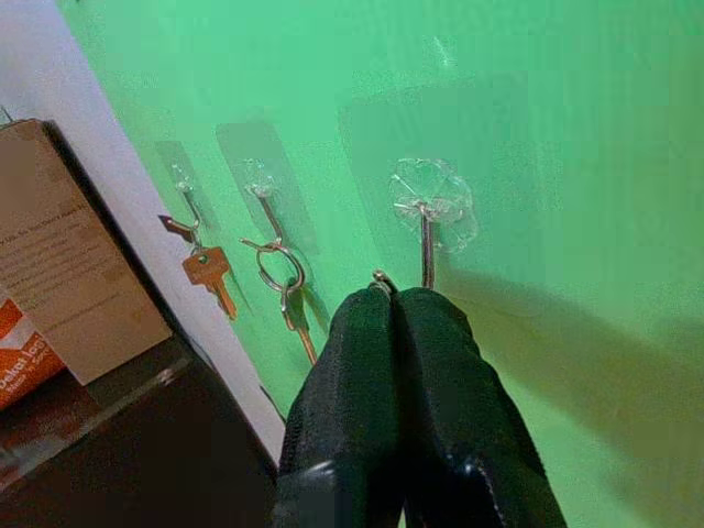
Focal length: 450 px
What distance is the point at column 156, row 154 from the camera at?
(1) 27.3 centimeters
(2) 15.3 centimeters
1

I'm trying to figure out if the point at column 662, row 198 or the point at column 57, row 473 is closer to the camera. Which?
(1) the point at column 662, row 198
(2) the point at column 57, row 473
1

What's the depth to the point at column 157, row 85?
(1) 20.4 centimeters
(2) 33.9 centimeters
1

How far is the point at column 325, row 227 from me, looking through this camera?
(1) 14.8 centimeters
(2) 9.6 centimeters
1

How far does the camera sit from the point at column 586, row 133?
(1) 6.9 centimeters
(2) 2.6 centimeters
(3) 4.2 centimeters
1

